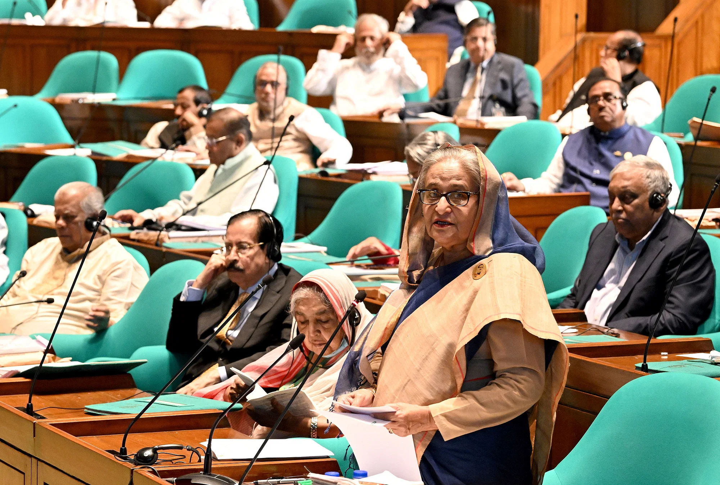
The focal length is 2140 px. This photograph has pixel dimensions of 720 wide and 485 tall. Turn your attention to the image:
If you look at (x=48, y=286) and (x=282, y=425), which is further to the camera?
(x=48, y=286)

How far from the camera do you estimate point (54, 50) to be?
15719 millimetres

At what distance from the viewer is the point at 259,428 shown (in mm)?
4988

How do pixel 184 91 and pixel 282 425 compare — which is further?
pixel 184 91

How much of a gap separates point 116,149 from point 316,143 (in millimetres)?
1826

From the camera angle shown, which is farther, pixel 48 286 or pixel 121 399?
pixel 48 286

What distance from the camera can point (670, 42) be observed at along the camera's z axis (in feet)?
47.1

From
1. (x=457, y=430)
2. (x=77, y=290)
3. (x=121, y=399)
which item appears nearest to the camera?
(x=457, y=430)

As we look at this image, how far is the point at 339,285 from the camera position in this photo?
528 centimetres

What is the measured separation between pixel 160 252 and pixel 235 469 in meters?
4.64

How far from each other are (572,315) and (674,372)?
8.18ft

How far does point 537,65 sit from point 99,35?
10.5 feet

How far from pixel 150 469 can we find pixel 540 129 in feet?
21.5

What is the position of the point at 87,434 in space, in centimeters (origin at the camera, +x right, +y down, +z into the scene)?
(-61, 43, 483)

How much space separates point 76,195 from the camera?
8.24 metres

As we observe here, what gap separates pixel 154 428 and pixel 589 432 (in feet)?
3.53

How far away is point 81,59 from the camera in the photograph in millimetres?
15164

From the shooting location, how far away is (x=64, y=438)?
15.2 feet

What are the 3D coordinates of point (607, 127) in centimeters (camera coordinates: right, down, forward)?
(110, -51, 947)

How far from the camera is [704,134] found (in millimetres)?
10250

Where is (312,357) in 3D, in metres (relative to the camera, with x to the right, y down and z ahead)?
(-0.12, 0.30, 5.48)

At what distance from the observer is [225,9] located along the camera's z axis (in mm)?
16062

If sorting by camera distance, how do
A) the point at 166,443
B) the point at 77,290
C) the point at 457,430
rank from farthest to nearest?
the point at 77,290 > the point at 166,443 > the point at 457,430
